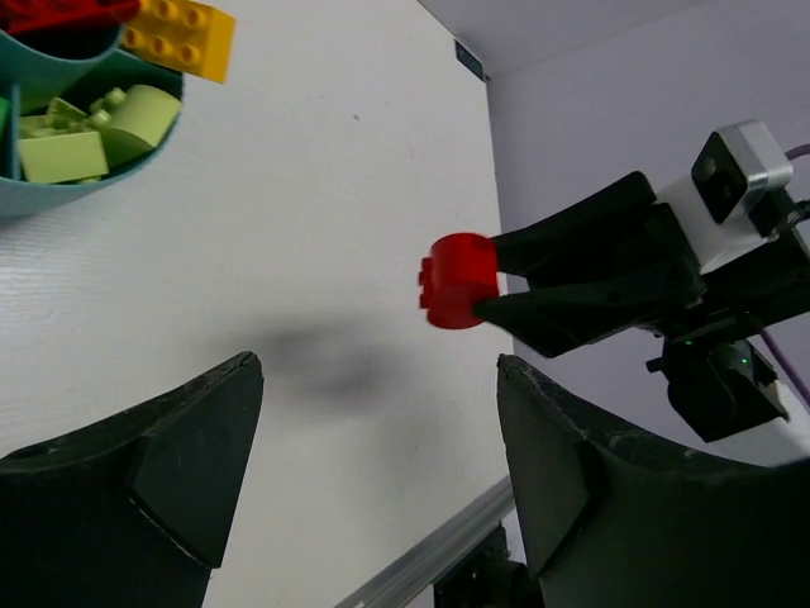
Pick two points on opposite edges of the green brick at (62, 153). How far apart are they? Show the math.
True size ≈ 2.0 cm
Endpoints: (60, 134), (66, 182)
Size in the image = √((66 − 60)² + (182 − 134)²) = 48 px
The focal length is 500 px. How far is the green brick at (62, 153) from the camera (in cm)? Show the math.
Distance = focal length × true size ÷ size in the image = 500 × 2.0 ÷ 48 = 20.8 cm
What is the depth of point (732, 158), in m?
0.256
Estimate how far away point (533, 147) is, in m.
0.884
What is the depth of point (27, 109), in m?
0.226
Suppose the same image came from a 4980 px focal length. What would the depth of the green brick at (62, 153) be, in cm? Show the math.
Distance = focal length × true size ÷ size in the image = 4980 × 2.0 ÷ 48 = 207.5 cm
